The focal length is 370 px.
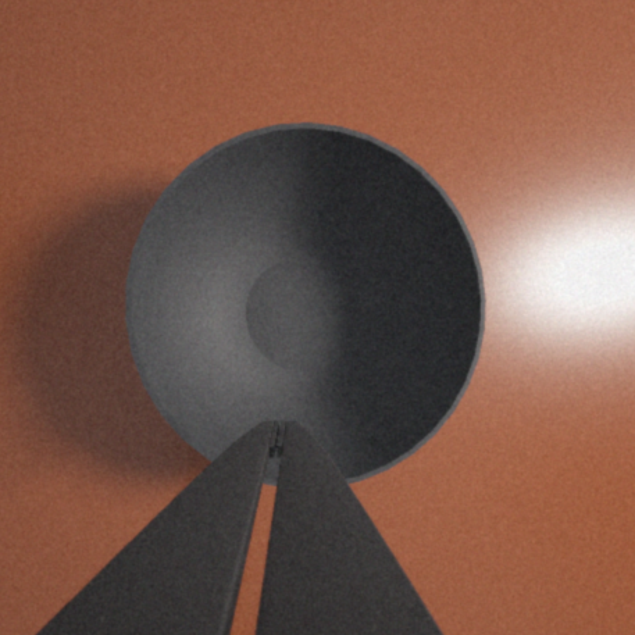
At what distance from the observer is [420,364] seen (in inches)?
9.27

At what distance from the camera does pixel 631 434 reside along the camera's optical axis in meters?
0.301

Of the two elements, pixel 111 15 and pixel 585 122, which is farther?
pixel 585 122

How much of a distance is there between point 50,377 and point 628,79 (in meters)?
0.477

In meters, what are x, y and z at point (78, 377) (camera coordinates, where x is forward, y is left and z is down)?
(0.228, 0.152, 0.039)

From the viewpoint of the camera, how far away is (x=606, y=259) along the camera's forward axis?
0.302m

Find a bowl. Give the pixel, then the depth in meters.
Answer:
(306, 296), 0.253 meters

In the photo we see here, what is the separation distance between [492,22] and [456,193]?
129 millimetres

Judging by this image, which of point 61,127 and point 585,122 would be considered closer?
point 61,127

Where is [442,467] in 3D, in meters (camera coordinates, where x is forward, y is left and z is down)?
(0.270, -0.093, 0.114)

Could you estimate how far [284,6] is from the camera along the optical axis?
0.862 feet

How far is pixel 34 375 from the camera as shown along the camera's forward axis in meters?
0.223

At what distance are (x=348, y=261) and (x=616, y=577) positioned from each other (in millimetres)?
340

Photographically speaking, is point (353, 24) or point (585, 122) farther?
point (585, 122)

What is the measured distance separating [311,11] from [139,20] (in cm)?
11.2

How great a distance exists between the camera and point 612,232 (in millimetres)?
304

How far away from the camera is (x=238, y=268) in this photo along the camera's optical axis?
0.242 metres

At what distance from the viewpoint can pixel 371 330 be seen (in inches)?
10.15
